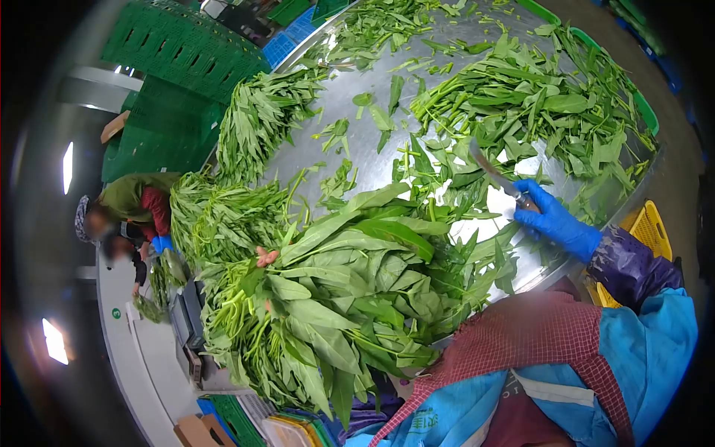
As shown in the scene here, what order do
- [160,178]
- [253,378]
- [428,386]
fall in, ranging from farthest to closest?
[160,178]
[253,378]
[428,386]

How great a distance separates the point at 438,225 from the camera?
1.046 feet

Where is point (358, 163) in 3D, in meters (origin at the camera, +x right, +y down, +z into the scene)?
(-0.016, -0.163, 0.568)

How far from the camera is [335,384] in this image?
0.740 feet

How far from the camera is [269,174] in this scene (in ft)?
2.395

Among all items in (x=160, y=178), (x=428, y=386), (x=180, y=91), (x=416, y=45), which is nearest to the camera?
(x=428, y=386)

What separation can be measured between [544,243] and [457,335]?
0.257 m

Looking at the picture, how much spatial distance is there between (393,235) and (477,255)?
230 millimetres

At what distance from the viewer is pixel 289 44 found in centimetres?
172.4

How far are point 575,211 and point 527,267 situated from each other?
6.44 inches

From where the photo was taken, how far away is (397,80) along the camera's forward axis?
0.526 m

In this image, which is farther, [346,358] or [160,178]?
[160,178]

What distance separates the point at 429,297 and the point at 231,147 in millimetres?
809

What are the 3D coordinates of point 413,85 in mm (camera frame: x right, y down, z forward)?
(126, -368, 502)

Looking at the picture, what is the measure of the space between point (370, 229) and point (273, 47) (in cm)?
273.6

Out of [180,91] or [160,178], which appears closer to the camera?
[160,178]

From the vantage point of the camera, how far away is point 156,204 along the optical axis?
2.580 feet

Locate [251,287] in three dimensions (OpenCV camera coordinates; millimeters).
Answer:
(-136, 72, 247)

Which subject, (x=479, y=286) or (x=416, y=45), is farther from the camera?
(x=416, y=45)

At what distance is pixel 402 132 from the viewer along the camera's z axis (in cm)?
51.5

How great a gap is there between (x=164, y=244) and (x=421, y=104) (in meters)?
1.367

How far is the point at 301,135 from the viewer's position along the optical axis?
0.666 metres

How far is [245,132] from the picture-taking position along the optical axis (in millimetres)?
664
